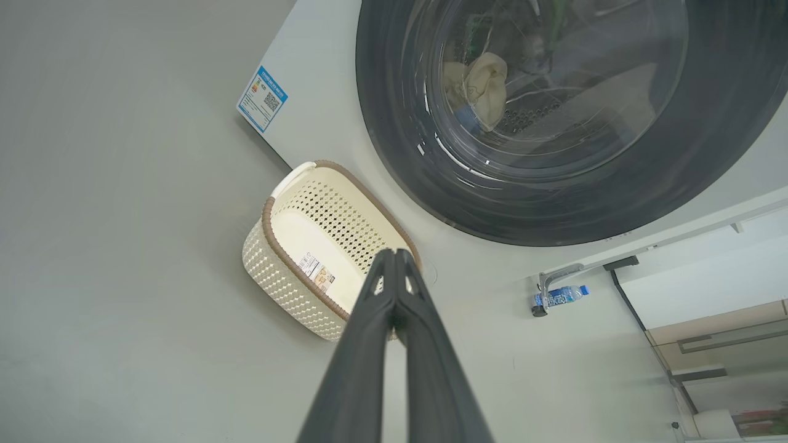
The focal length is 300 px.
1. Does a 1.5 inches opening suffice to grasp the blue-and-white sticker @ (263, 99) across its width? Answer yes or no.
no
